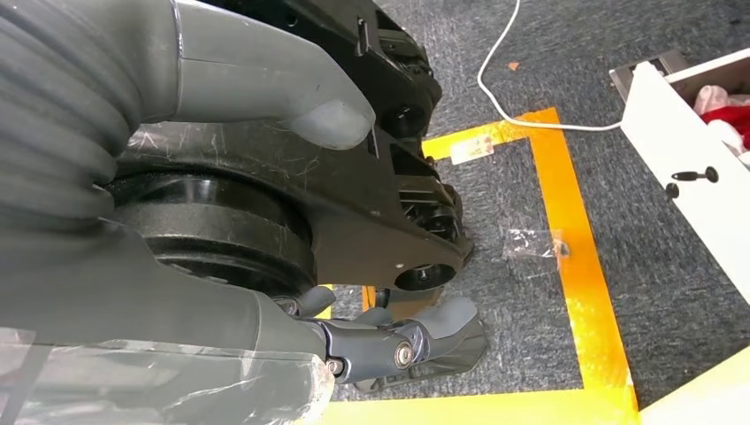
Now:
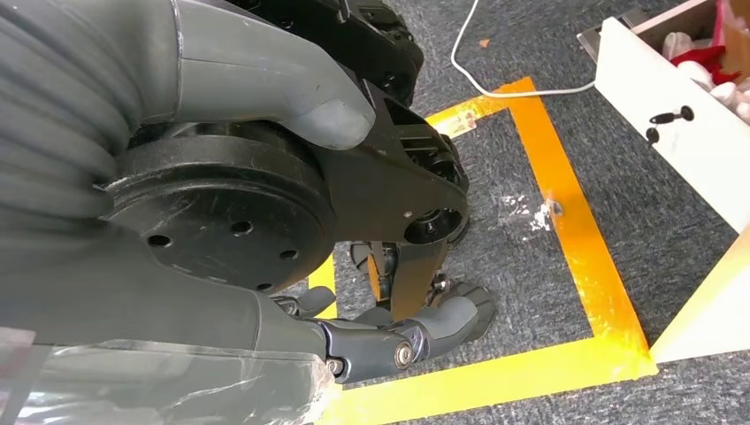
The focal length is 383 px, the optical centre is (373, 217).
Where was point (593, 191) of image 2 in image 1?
[603, 237]
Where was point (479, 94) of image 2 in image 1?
[501, 119]
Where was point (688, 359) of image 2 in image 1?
out of view
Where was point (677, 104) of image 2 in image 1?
[702, 163]
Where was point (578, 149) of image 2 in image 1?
[594, 190]
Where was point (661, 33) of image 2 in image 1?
[696, 84]
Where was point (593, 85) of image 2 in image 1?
[619, 126]
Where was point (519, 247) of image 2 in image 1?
[520, 284]
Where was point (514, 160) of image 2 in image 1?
[527, 193]
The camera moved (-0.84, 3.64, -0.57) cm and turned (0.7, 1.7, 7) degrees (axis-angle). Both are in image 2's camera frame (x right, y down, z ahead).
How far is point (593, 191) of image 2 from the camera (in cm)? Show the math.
In image 1: (603, 237)
Lens distortion: small
Without the rotation = (603, 237) rotated by (-0.7, -1.7, -7) degrees = (589, 214)
Shift in y = 214 - 191 = 23 px
Pixels from centre = 214 - 217 = -3 px
Depth = (focal length * move down - pixels from centre * move ahead) / shift = (383 * 3.64 - (-3) * (-0.57)) / 23 = (1394.12 - 1.71) / 23 = 1392.41 / 23 = 60.5 cm
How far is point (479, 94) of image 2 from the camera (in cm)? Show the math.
In image 1: (501, 119)
Lens distortion: small
Without the rotation = (501, 119) rotated by (-0.7, -1.7, -7) degrees = (476, 111)
Shift in y = 111 - 94 = 17 px
Pixels from centre = 111 - 217 = -106 px
Depth = (focal length * move down - pixels from centre * move ahead) / shift = (383 * 3.64 - (-106) * (-0.57)) / 17 = (1394.12 - 60.42) / 17 = 1333.7 / 17 = 78.5 cm
